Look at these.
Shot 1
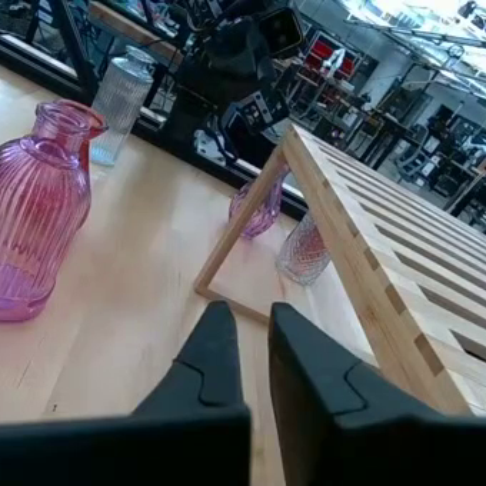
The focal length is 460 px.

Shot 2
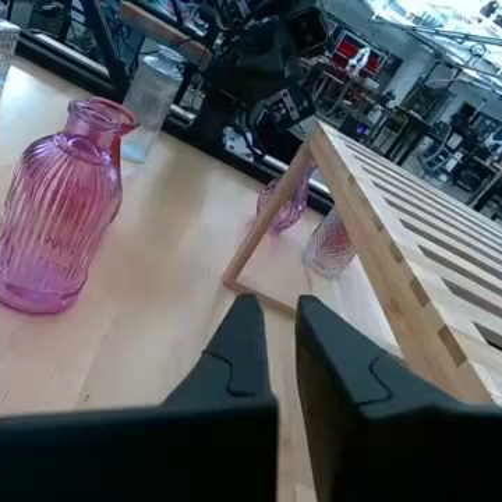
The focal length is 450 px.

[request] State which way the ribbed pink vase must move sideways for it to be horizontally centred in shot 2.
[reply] right
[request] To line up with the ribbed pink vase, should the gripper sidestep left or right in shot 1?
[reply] left
